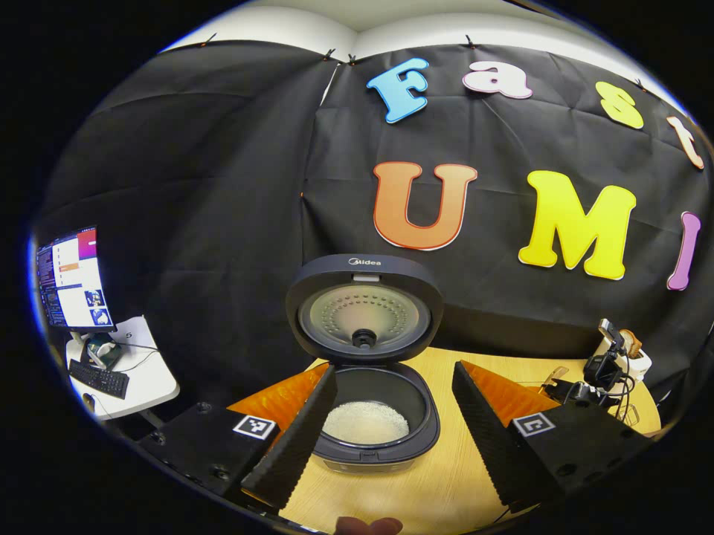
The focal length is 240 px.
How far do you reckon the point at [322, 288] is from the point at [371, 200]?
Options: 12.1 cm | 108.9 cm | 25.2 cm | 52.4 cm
52.4 cm
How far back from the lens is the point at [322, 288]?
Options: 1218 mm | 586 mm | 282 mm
282 mm
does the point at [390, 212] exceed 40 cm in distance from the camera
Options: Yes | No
Yes
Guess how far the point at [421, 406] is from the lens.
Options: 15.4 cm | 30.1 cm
30.1 cm
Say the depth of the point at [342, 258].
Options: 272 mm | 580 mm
272 mm
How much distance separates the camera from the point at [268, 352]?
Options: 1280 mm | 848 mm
848 mm
